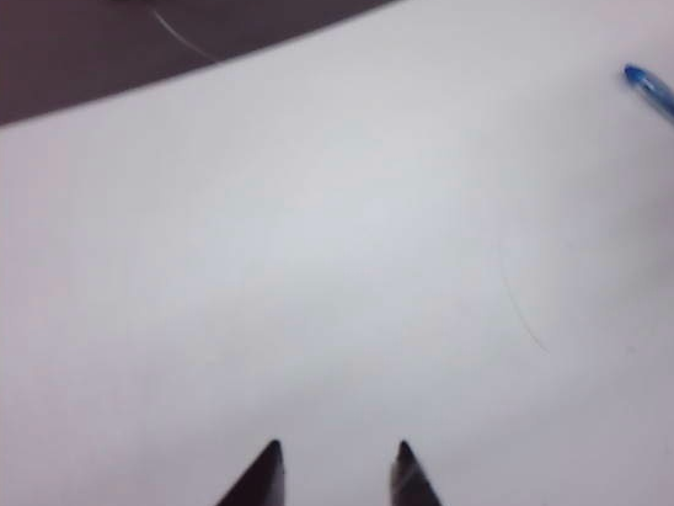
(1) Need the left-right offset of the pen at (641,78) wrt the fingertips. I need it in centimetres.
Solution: right by 16.7
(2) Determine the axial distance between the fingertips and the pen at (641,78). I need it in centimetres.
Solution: 30.4
